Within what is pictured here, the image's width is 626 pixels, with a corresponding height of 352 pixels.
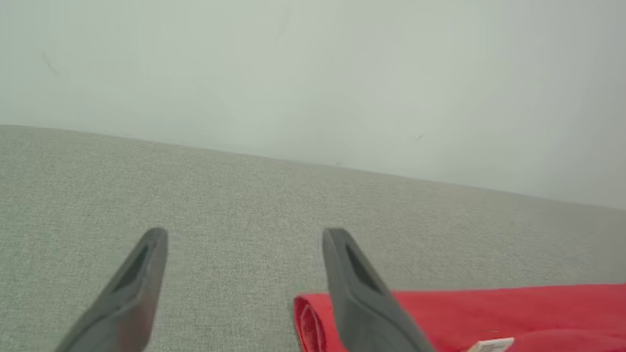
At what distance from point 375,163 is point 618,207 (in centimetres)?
51.9

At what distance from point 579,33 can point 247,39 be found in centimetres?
48.0

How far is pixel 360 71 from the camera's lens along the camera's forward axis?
1.936 ft

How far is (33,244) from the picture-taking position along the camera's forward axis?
0.232 m

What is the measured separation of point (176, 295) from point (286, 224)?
119 millimetres

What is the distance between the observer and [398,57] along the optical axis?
59.2 cm

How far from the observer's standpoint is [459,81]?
0.632m

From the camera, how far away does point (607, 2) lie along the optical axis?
24.37 inches

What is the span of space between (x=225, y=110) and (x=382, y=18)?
9.71 inches

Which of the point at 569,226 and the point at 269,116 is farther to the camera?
the point at 269,116

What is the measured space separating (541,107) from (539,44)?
106 millimetres

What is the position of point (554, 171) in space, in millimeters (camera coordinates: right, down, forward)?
(419, -5, 763)

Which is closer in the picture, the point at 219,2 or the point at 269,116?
the point at 219,2

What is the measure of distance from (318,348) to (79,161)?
26.8 cm

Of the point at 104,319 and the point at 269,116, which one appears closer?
the point at 104,319

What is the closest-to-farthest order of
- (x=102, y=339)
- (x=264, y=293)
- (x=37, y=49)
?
(x=102, y=339) < (x=264, y=293) < (x=37, y=49)

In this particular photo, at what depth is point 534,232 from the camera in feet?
1.464

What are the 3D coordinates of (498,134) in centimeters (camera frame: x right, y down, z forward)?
(29.5, -6.6, 69.6)

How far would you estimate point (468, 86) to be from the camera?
0.640 metres

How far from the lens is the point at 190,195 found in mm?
326

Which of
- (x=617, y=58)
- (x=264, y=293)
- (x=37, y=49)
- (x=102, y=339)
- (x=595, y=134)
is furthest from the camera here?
(x=595, y=134)

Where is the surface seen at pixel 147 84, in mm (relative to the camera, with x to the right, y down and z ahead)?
(-233, -130, 526)

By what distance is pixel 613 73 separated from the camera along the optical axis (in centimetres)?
68.2
